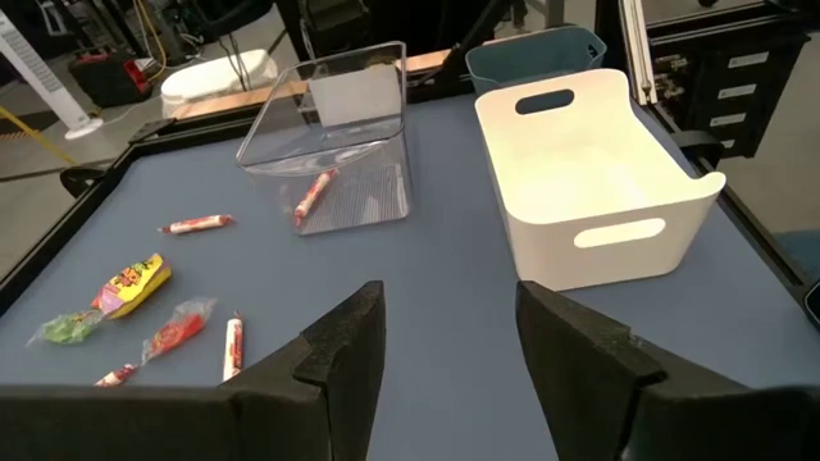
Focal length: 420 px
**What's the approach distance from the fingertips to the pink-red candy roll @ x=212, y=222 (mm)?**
353 millimetres

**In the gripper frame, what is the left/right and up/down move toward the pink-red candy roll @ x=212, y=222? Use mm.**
242 millimetres to the left / 93 millimetres down

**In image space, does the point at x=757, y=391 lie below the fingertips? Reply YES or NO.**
YES

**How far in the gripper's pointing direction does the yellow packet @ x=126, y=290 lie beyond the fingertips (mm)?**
263 millimetres

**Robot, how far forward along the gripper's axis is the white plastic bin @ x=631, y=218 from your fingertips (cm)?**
15.3 centimetres

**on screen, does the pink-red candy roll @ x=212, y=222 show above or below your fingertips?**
above

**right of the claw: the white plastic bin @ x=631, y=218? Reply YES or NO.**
YES

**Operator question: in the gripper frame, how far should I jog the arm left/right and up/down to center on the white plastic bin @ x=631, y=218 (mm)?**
127 millimetres to the right / 24 millimetres down

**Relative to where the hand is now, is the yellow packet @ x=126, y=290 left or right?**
left

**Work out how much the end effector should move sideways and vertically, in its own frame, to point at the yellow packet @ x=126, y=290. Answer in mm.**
293 millimetres to the left / 133 millimetres down

